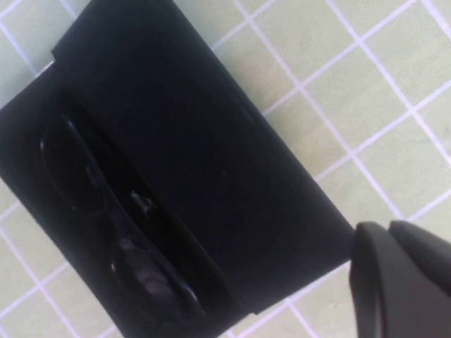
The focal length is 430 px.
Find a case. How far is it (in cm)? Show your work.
Pixel: (212, 155)
Edge pixels: (53, 49), (261, 311)
Apparent span = √((261 - 53)² + (311 - 49)²) = 335 px
Physical span ≈ 16.8 cm
Distance = focal length × physical span / apparent span = 430 × 16.8 / 335 = 21.6 cm
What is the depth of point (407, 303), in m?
0.076
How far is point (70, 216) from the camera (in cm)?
22.8
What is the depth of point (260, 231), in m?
0.201
